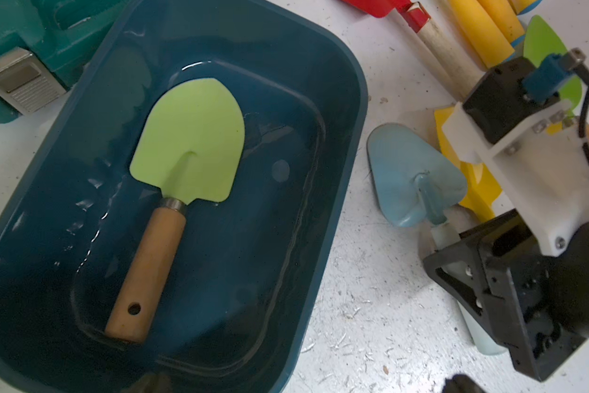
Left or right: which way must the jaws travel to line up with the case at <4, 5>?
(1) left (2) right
1
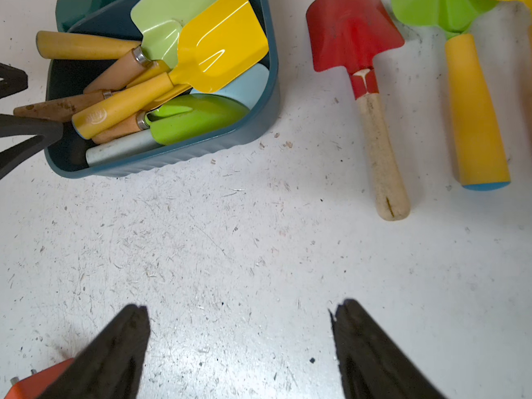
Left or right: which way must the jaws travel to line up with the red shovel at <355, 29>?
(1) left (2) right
2
